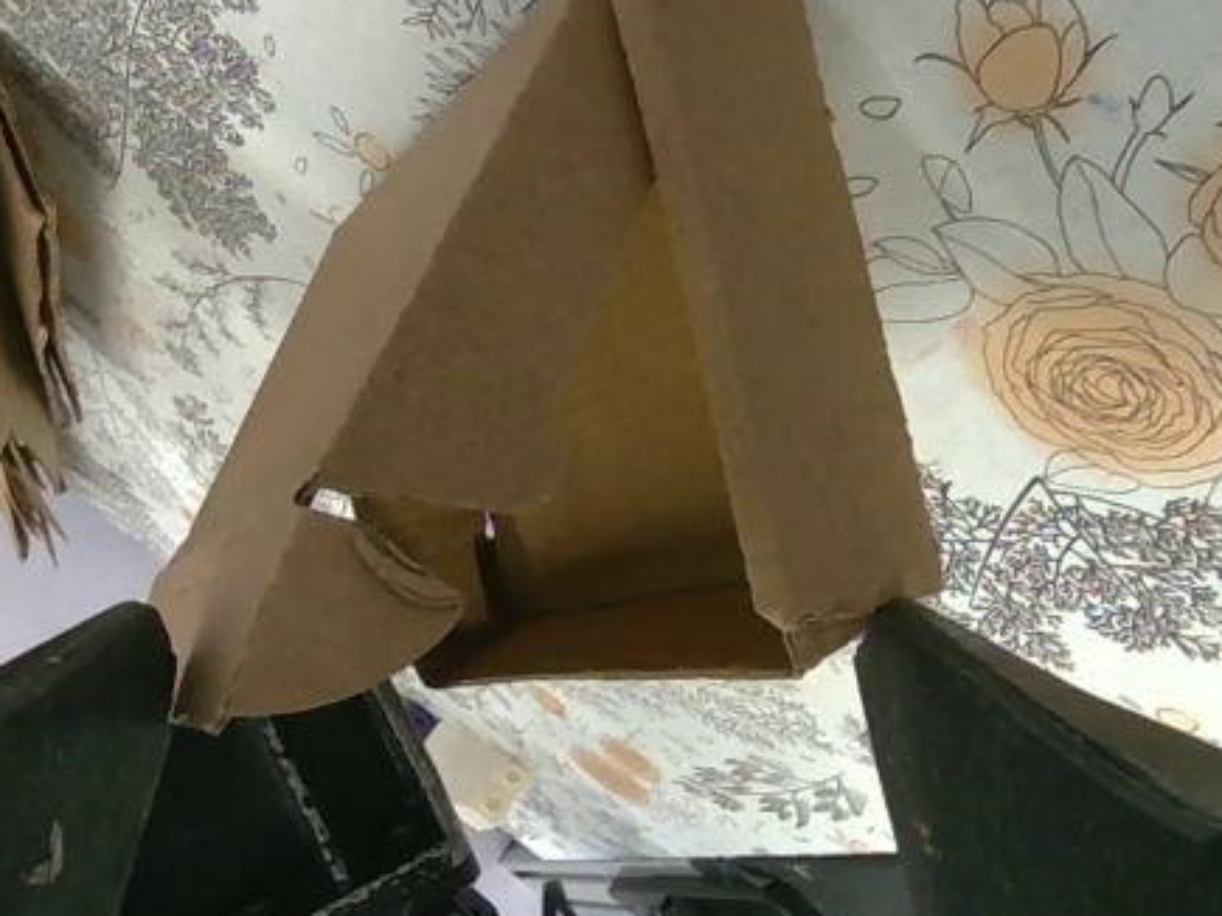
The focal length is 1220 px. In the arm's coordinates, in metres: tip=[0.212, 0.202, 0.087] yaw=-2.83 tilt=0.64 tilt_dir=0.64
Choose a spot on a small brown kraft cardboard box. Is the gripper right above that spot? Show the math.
Small brown kraft cardboard box: at (605, 198)
Where the gripper would land: (838, 196)
Error right in the picture ≈ -0.015 m
Error up in the picture ≈ 0.032 m
Picture right, in the arm's axes = (cos(yaw), sin(yaw)) = (cos(-2.83), sin(-2.83)) = (-0.952, -0.307)
Picture up, in the arm's axes = (-sin(yaw), cos(yaw)) = (0.307, -0.952)
Move = error right × picture right + error up × picture up = -0.015 × (-0.952, -0.307) + 0.032 × (0.307, -0.952) = (0.024, -0.026) m
New position = tip + move = (0.212, 0.202) + (0.024, -0.026) = (0.236, 0.176) m
Distance to move = √(0.024² + (-0.026)²) = 0.035 m
Lined up (within 0.02 m)? 0.035 ≥ 0.02, so no
